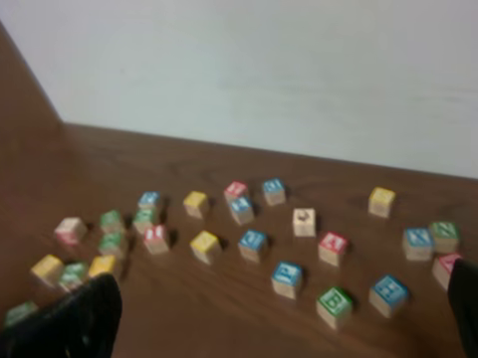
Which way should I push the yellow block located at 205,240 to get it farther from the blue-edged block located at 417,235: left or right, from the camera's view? left
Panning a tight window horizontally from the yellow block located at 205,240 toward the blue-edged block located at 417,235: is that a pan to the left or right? right
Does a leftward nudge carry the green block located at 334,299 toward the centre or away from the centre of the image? toward the centre
